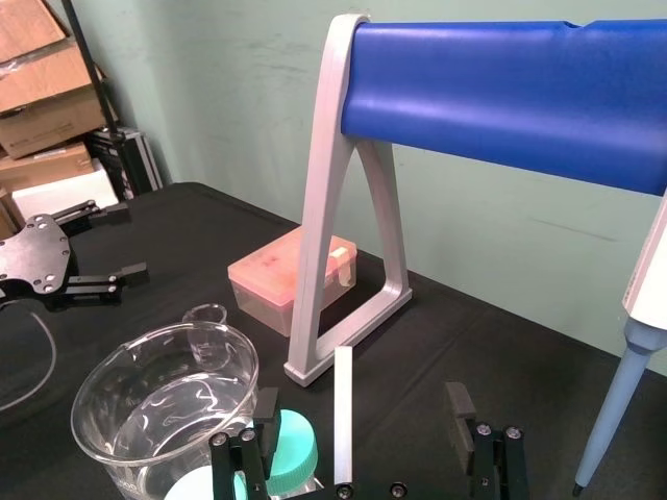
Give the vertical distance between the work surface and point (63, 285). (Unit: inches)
4.5 in
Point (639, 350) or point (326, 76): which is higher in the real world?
point (326, 76)
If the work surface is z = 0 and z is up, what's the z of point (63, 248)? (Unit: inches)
5.1 in
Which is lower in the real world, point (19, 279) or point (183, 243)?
point (183, 243)
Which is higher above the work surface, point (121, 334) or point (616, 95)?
point (616, 95)
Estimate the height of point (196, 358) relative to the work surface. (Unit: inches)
3.7 in
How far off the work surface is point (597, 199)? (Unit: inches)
1.1 in
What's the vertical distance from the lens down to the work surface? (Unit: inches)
11.3 in
